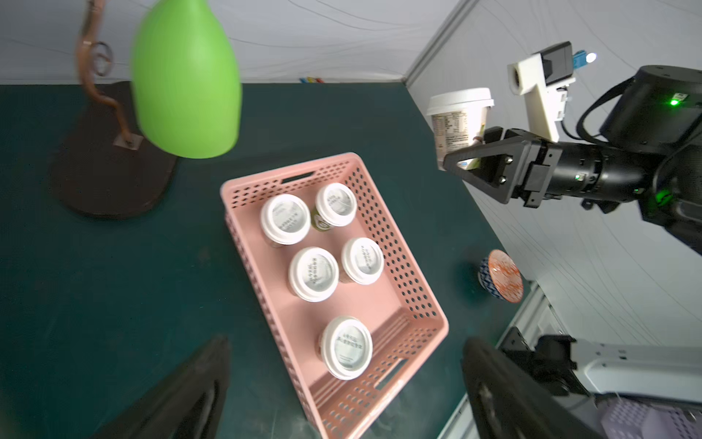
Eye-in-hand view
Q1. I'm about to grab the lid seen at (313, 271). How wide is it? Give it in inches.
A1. 2.8

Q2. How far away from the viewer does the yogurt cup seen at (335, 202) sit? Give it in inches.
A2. 16.1

